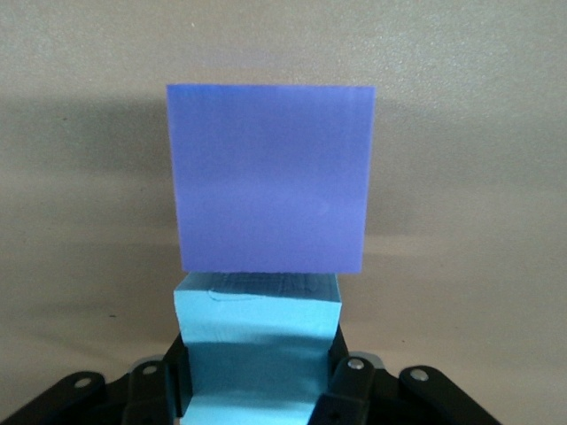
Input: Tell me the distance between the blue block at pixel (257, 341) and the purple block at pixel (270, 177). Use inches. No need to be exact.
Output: 3 inches
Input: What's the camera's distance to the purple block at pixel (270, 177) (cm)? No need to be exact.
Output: 10 centimetres
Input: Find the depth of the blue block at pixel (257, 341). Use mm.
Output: 130 millimetres
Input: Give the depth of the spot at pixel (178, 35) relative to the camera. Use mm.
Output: 143 millimetres
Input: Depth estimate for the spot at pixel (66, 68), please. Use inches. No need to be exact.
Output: 6 inches
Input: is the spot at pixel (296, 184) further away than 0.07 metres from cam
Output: yes
